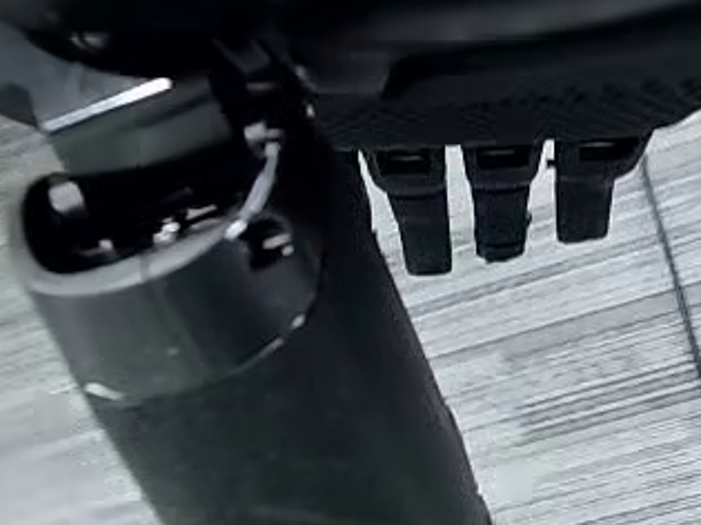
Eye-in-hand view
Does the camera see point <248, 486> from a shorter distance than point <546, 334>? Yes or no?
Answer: yes
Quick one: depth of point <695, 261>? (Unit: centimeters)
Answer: 59.3 centimetres
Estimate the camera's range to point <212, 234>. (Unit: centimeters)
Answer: 5.8 centimetres
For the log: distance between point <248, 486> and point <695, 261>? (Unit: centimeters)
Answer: 61.9 centimetres
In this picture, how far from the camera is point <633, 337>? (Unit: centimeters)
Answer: 59.2 centimetres
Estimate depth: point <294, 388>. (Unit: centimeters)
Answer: 6.4 centimetres
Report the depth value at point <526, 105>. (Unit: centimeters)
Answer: 6.6 centimetres
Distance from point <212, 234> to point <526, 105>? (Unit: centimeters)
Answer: 3.2 centimetres
